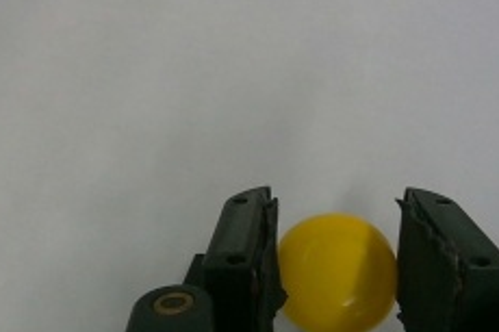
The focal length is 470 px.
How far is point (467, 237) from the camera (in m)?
0.080
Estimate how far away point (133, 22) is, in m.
0.163
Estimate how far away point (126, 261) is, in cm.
13.9
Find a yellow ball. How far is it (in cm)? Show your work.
Location: (339, 272)
Opposite edges: (286, 282), (395, 269)
Span in the image = √((395 - 286)² + (282 - 269)²) = 110 px
Real span ≈ 2.2 cm
Depth = focal length · real span / span in the image = 470 · 2.2 / 110 = 9.4 cm
